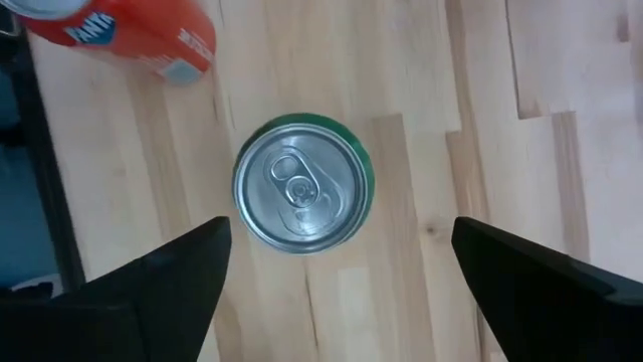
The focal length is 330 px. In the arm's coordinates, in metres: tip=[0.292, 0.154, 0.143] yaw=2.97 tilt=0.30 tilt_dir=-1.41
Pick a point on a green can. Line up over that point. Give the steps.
Green can: pixel (300, 186)
Spot straight below the gripper: (352, 218)
Error right in the picture ≈ -0.021 m
Error up in the picture ≈ 0.014 m
Picture right, in the arm's axes = (cos(yaw), sin(yaw)) = (cos(2.97), sin(2.97)) = (-0.985, 0.171)
Picture up, in the arm's axes = (-sin(yaw), cos(yaw)) = (-0.171, -0.985)
Move = error right · picture right + error up · picture up = -0.021 · (-0.985, 0.171) + 0.014 · (-0.171, -0.985) = (0.018, -0.017) m
Goal = tip + move = (0.292, 0.154) + (0.018, -0.017) = (0.310, 0.137) m
Length of the move = √(0.018² + (-0.017)²) = 0.025 m
Lined up already (within 0.02 m)? 0.025 ≥ 0.02, so no
